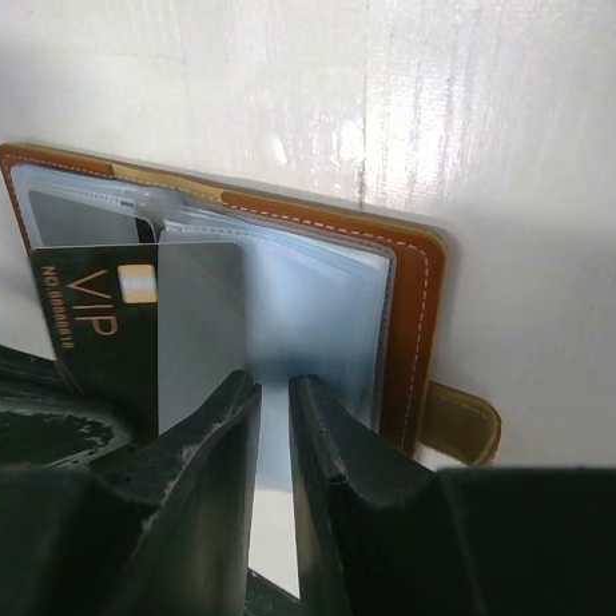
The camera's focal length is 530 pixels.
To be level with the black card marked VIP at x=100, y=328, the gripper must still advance 10 mm.
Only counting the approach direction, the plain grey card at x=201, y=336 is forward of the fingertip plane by 10 mm.
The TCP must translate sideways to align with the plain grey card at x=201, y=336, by 21 mm to the left.
